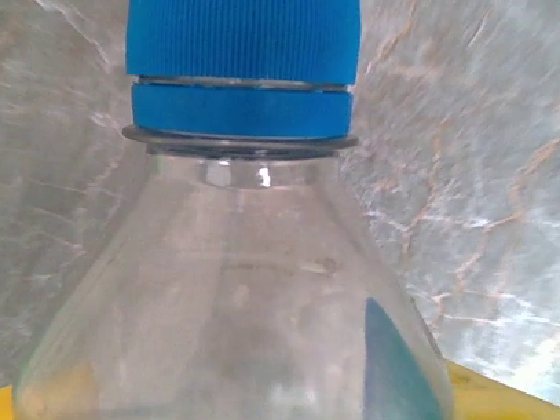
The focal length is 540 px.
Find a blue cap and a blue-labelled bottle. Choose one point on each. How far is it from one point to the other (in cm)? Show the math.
Blue cap: at (245, 26), depth: about 6.7 cm
Blue-labelled bottle: at (238, 362), depth: about 5.9 cm
Gap in the image plane: about 3.9 cm
Depth gap = 6.7 - 5.9 = 0.8 cm
Straight-line distance = sqrt(gap in the image plane^2 + depth gap^2) = sqrt(3.9^2 + 0.8^2) = 4.0 cm
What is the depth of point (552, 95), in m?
0.15
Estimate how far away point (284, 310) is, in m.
0.06
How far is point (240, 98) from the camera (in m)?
0.07
